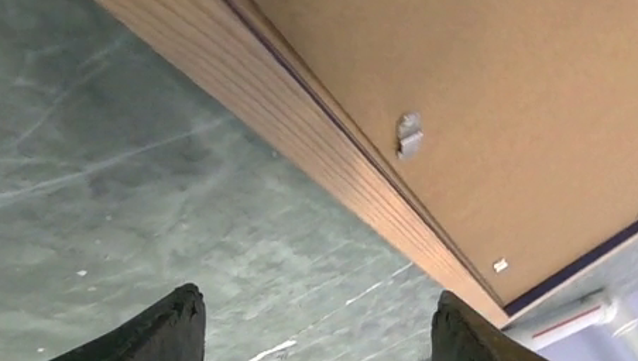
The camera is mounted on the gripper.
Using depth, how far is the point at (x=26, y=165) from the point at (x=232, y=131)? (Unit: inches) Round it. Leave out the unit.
2

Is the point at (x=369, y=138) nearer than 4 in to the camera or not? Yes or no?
No.

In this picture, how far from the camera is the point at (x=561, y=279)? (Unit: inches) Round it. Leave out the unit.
17

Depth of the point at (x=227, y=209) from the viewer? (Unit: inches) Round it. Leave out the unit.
8

